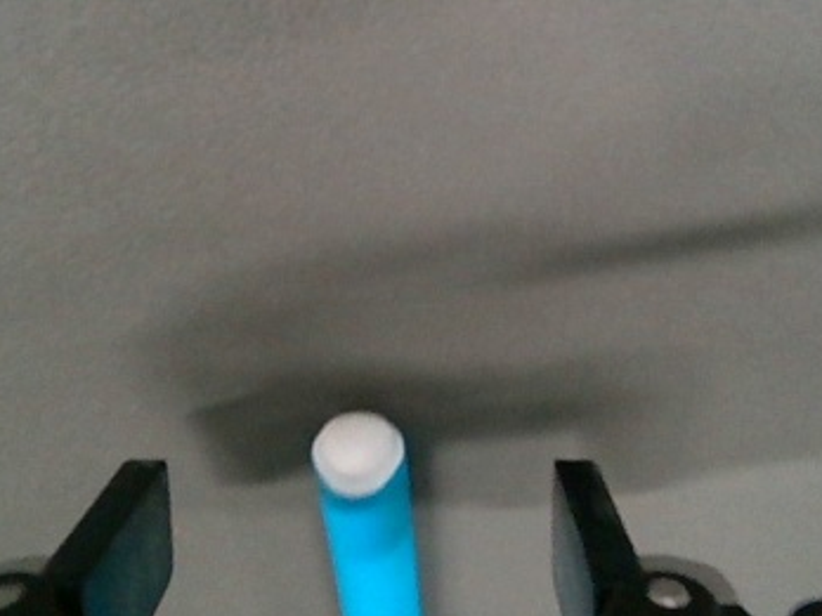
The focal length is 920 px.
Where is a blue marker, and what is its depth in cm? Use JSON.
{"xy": [364, 588], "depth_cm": 15.8}
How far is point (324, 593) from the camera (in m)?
0.183
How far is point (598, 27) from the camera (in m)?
0.108
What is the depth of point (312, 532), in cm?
17.0
